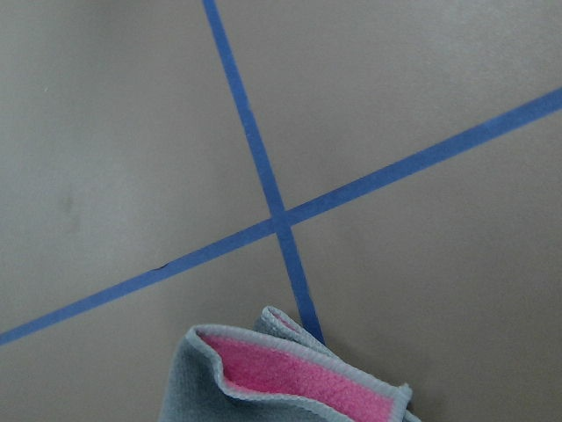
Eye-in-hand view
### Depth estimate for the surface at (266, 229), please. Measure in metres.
0.254 m.

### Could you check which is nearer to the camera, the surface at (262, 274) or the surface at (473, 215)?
The surface at (473, 215).

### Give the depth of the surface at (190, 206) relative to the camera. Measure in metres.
0.284 m.

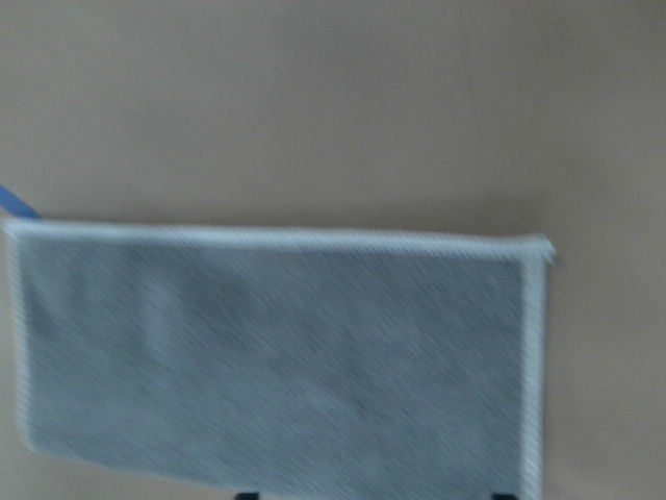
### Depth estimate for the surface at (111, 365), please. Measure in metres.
0.240 m.

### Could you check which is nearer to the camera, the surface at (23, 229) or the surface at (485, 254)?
The surface at (485, 254).

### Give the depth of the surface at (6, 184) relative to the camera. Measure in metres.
0.230 m.

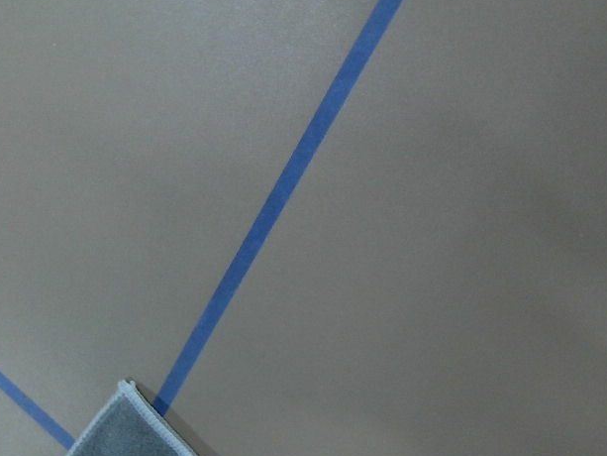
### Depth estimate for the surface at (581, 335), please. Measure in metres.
0.199 m.

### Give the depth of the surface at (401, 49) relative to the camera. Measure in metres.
0.216 m.

